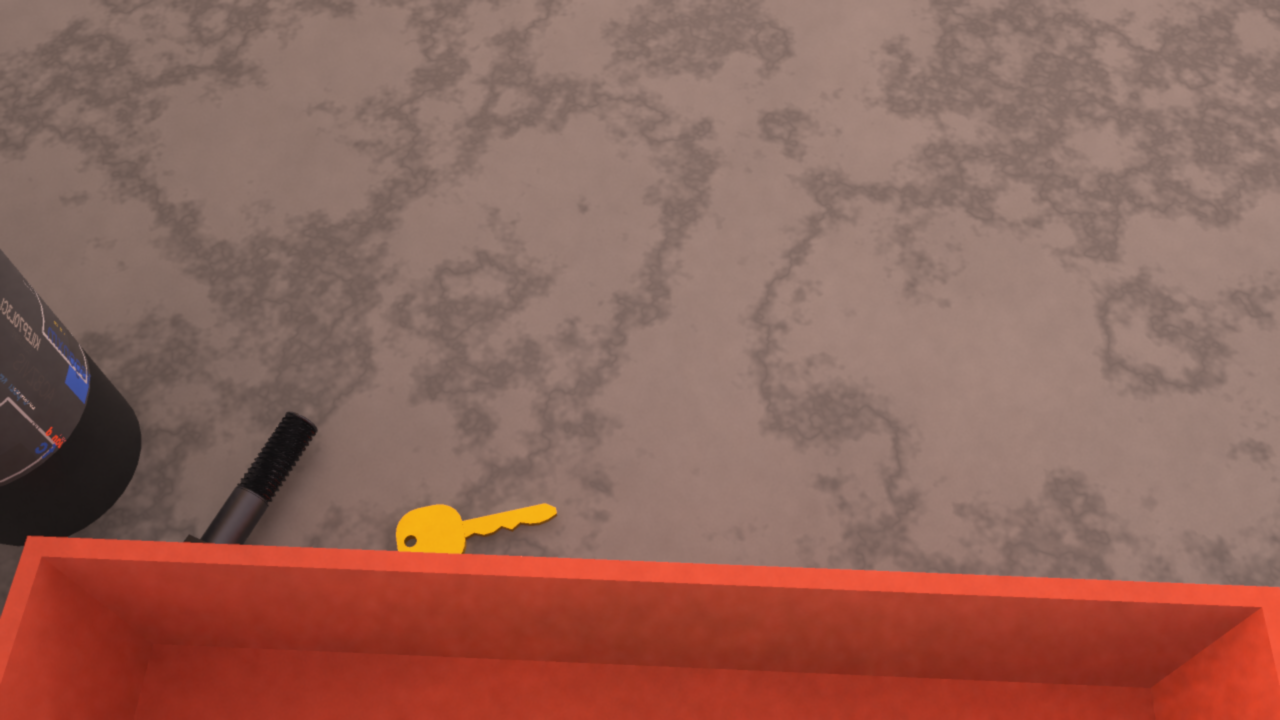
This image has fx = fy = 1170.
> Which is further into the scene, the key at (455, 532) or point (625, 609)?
The key at (455, 532)
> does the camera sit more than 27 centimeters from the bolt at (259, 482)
Yes
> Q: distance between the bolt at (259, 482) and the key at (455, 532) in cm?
6.2 centimeters
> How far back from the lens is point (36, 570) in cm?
28.1 centimeters
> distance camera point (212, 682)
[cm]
33.9 centimeters
